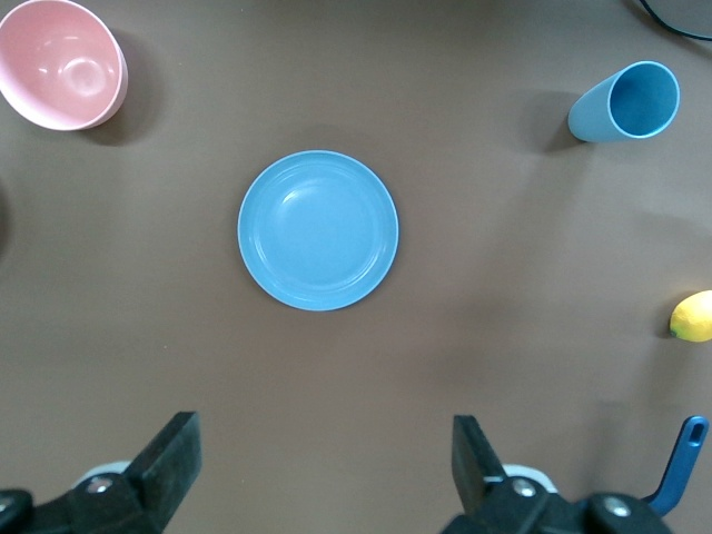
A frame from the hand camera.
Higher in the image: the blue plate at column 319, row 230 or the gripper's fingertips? the blue plate at column 319, row 230
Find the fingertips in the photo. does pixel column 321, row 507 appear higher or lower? lower
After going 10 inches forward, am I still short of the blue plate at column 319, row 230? yes
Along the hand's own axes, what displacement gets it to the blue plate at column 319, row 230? left 35 millimeters, up 63 millimeters, forward 398 millimeters
